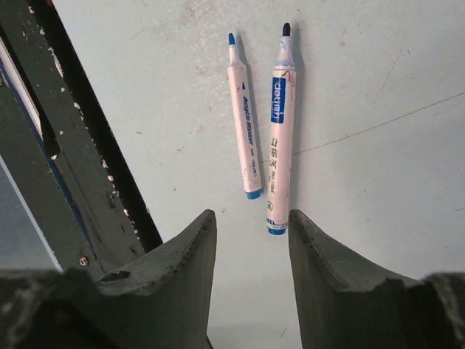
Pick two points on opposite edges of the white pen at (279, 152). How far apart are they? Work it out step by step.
Real size ≈ 13.7 cm
Opposite edges: (276, 234), (286, 23)
Size in the image = √((286 - 276)² + (234 - 23)²) = 211 px
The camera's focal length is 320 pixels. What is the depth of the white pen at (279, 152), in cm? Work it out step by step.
Depth = focal length × real size / size in the image = 320 × 13.7 / 211 = 20.8 cm
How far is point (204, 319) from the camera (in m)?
0.113
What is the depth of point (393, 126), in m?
0.194
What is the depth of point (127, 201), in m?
0.283
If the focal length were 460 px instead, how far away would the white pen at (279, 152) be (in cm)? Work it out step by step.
Depth = focal length × real size / size in the image = 460 × 13.7 / 211 = 29.9 cm
